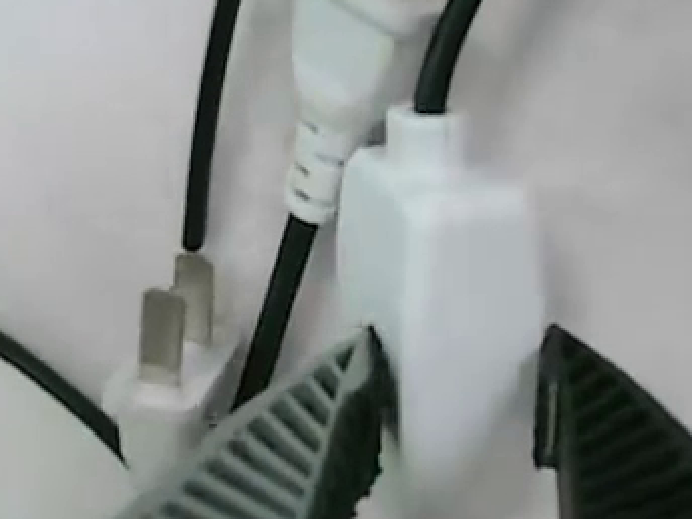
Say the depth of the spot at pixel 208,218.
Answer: 0.141 metres
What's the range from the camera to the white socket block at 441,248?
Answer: 0.110 metres
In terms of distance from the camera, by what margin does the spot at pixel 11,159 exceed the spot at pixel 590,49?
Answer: 0.027 metres
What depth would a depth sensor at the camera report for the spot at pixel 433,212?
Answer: 0.109 metres
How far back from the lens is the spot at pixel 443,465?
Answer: 0.121 metres
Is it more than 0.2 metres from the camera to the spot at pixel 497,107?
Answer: No
